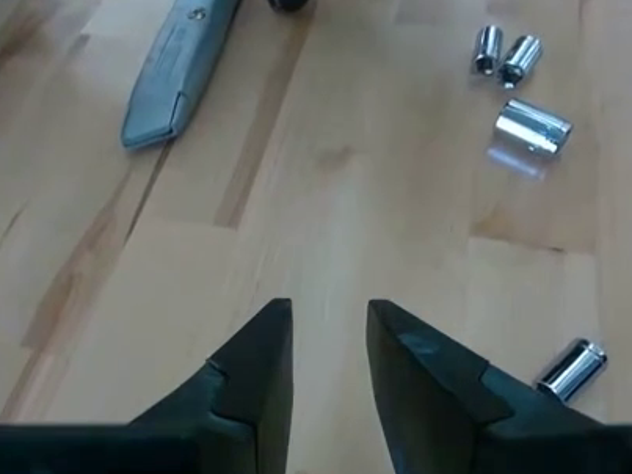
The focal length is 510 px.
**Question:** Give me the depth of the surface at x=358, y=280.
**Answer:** roughly 0.187m

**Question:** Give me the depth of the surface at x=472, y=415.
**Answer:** roughly 0.062m

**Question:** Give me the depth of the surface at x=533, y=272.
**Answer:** roughly 0.184m

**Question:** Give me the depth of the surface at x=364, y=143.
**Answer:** roughly 0.221m

